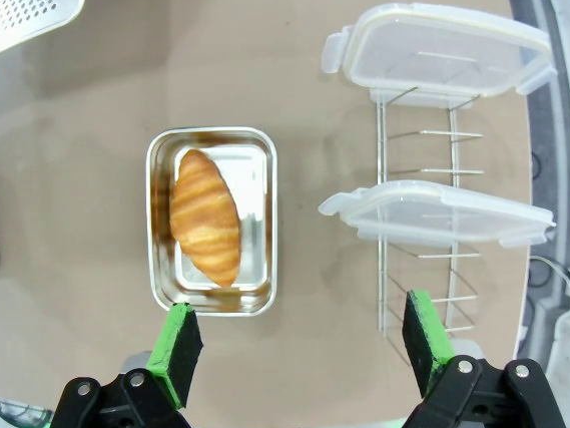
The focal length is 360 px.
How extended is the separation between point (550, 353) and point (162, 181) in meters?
1.844

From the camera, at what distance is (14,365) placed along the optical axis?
421mm

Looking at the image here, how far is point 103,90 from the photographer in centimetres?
38.1

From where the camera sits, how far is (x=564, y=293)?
129.8cm

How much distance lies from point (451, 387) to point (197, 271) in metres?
0.356

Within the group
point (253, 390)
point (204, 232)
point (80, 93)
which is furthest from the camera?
point (253, 390)

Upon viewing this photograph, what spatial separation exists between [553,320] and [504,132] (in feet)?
4.839

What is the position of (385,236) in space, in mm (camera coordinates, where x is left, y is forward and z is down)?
(-112, 398, 24)

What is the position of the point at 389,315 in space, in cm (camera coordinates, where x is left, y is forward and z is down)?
(-12.4, 41.4, 12.1)

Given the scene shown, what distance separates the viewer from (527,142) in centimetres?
39.1

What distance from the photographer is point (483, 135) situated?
1.280 ft

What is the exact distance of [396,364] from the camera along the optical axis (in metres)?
0.422

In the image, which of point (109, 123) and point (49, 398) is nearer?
point (109, 123)

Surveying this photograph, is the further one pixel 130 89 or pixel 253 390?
pixel 253 390

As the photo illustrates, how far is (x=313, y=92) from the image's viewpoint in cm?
38.5

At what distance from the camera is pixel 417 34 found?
25.4cm

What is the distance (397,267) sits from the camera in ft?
1.338

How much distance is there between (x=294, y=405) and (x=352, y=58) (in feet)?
1.336

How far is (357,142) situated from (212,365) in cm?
31.5

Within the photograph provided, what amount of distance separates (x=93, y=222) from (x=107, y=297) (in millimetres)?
94

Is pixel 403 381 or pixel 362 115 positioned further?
pixel 403 381

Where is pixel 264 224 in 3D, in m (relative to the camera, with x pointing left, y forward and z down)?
(0.022, 0.400, 0.011)

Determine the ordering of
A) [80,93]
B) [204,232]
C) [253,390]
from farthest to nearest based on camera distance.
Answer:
[253,390] → [80,93] → [204,232]
